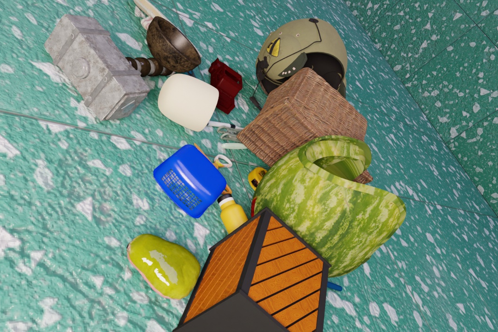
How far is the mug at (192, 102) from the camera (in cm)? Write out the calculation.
Endpoints: (161, 88), (213, 113)
True span: about 11.4 cm
Span in the image = sqrt((213 - 161)^2 + (113 - 88)^2) = 58 px
Focal length: about 420 px
Distance from the camera = focal length * true span / span in the image = 420 * 11.4 / 58 = 82.6 cm
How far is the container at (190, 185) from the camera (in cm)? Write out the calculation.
Endpoints: (167, 158), (213, 203)
True span: about 11.1 cm
Span in the image = sqrt((213 - 167)^2 + (203 - 158)^2) = 64 px
Distance from the camera = focal length * true span / span in the image = 420 * 11.1 / 64 = 72.8 cm
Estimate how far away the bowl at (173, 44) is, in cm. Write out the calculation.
Endpoints: (148, 25), (193, 69)
True span: about 12.2 cm
Span in the image = sqrt((193 - 148)^2 + (69 - 25)^2) = 63 px
Distance from the camera = focal length * true span / span in the image = 420 * 12.2 / 63 = 81.3 cm
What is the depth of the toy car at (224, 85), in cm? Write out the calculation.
Endpoints: (225, 64), (225, 113)
True span: about 12.0 cm
Span in the image = 113 - 64 = 49 px
Distance from the camera = focal length * true span / span in the image = 420 * 12.0 / 49 = 102.9 cm
